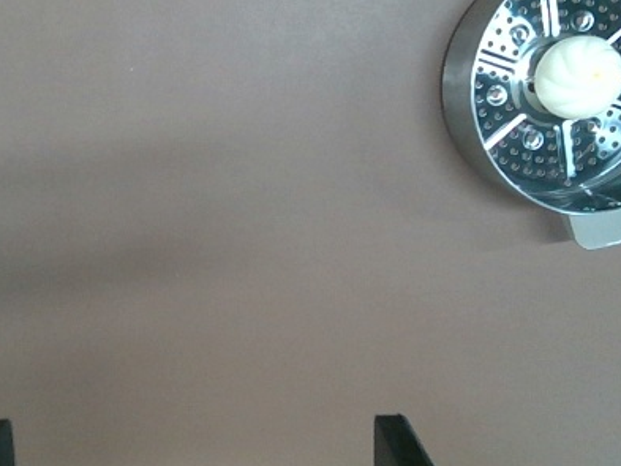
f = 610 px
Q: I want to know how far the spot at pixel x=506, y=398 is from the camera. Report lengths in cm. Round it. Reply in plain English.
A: The depth is 72 centimetres.
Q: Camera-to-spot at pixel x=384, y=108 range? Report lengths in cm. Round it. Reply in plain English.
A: Approximately 62 centimetres.
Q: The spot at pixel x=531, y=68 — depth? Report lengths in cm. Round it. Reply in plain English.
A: 62 centimetres, roughly.
